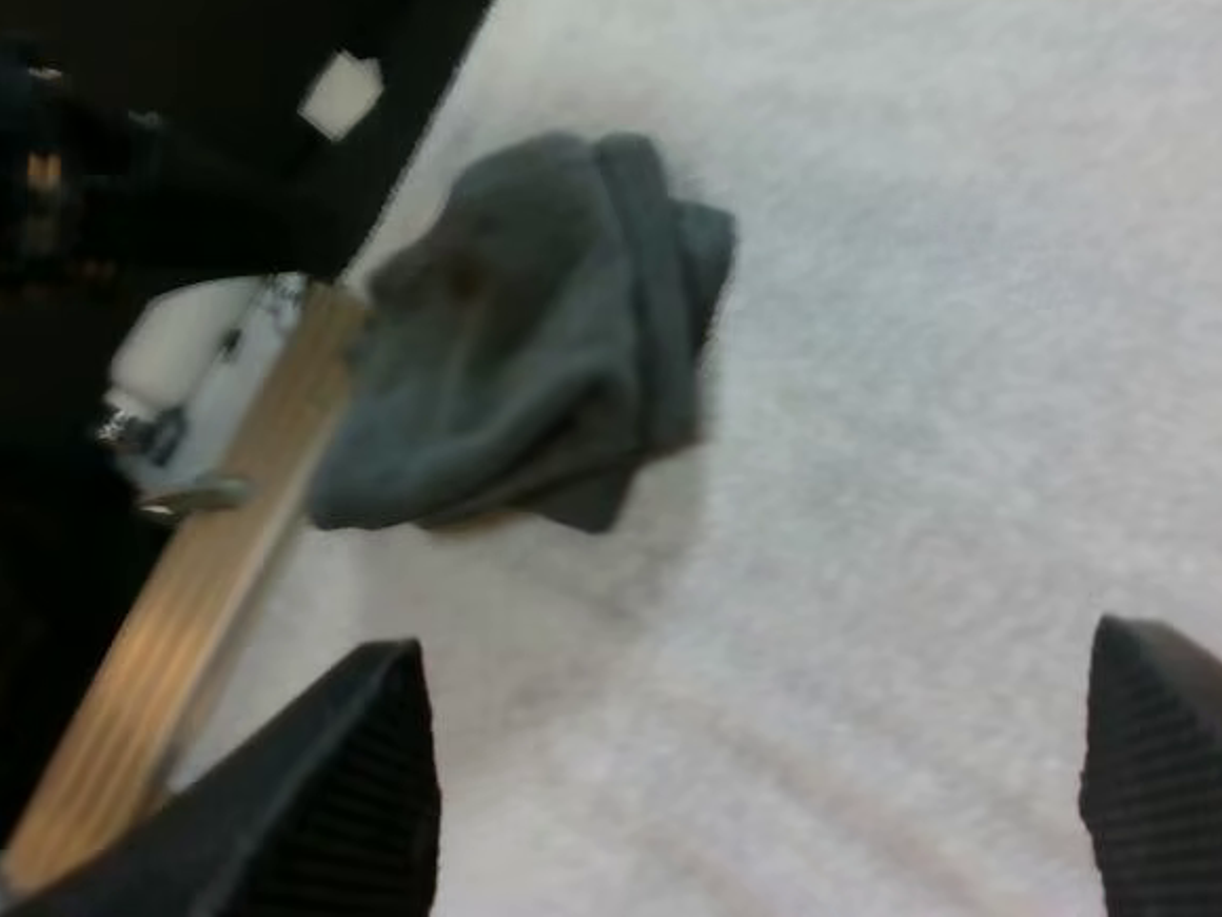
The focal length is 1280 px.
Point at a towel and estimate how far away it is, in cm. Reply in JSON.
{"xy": [525, 353], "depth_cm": 51.0}
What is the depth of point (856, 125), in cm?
53.9
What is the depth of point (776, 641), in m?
0.463
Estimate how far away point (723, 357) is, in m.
0.531
